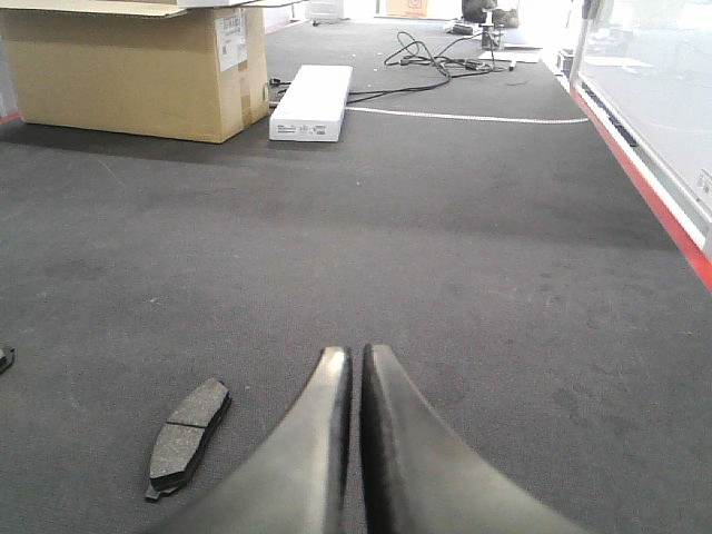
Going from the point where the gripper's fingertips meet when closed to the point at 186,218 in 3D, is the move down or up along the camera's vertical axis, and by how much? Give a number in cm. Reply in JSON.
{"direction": "up", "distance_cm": 7.3}

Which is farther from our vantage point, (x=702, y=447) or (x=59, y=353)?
(x=59, y=353)

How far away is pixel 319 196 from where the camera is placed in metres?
0.856

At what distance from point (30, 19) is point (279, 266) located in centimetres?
77.7

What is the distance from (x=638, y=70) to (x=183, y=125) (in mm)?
930

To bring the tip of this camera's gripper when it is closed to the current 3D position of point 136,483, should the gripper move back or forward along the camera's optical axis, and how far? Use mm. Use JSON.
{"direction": "forward", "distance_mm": 270}

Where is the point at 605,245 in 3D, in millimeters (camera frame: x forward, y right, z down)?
(727, 330, -5)

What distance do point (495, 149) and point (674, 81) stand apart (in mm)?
315

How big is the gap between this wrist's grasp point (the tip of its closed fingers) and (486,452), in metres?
0.338

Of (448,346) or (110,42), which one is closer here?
(448,346)

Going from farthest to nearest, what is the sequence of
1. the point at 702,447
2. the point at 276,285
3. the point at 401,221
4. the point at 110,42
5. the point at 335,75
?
1. the point at 335,75
2. the point at 110,42
3. the point at 401,221
4. the point at 276,285
5. the point at 702,447

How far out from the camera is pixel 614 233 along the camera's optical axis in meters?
0.761

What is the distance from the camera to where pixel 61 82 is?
1.091 metres

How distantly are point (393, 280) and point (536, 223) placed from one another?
272 millimetres

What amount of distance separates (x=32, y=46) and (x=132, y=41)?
0.221 metres

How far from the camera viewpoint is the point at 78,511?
37.0 centimetres

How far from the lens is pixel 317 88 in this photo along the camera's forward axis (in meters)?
1.308

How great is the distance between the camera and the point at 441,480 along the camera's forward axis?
70 mm

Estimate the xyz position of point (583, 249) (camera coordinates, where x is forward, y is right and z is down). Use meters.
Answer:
(0.716, 0.297, 0.001)

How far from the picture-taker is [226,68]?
3.422ft

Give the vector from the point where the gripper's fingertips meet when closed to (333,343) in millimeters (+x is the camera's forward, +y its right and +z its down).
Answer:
(412, -20, 61)

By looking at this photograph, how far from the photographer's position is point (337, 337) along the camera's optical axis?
53.9 cm

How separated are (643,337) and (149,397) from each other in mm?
467

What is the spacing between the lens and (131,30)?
100.0 cm

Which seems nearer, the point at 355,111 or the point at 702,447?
the point at 702,447

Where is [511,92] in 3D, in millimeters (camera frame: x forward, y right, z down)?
(1540, 437, -435)

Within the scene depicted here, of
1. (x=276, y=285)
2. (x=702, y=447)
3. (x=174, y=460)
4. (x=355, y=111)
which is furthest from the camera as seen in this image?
(x=355, y=111)
